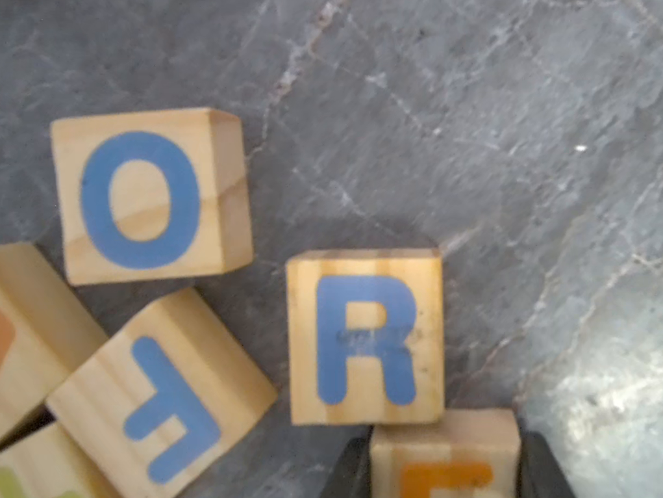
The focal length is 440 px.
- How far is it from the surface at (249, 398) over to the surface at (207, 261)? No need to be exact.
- approx. 3 cm
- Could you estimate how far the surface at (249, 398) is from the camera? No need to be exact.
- approx. 10 cm
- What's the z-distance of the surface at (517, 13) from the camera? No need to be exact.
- approx. 8 cm
